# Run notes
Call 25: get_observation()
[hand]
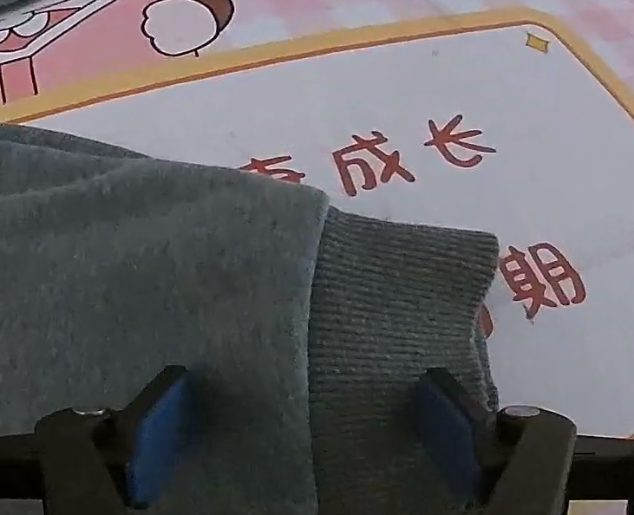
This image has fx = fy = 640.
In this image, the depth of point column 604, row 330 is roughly 19.1 cm.
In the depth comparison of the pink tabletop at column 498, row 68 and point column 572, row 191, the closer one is point column 572, row 191.
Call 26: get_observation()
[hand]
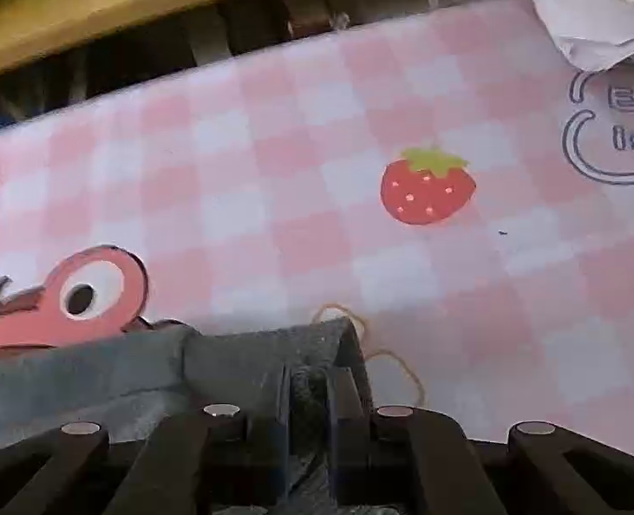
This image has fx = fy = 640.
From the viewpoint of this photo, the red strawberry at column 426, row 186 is 25.0 cm away.
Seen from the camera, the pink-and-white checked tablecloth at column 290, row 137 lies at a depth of 28.1 cm.
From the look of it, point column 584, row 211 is 23.0 cm from the camera.
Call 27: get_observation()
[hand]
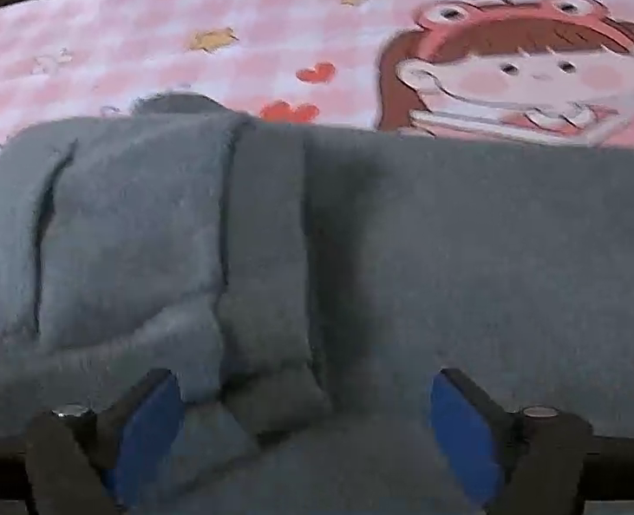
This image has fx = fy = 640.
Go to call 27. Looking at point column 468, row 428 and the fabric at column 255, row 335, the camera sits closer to point column 468, row 428.
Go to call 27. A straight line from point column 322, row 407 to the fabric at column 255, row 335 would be 3.1 cm long.
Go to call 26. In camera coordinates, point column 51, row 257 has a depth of 26.1 cm.
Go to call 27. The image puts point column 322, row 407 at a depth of 20.1 cm.
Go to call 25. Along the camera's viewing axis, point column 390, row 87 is 24.9 cm out.
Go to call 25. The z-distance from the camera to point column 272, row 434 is 13.6 cm.
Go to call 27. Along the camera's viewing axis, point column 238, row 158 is 23.8 cm out.
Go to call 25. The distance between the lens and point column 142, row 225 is 14.4 cm.
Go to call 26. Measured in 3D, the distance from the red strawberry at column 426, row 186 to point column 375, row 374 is 8.3 cm.
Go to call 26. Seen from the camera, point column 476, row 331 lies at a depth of 20.8 cm.
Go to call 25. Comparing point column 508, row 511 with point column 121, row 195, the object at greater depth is point column 121, row 195.
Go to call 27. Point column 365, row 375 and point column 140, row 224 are 9.3 cm apart.
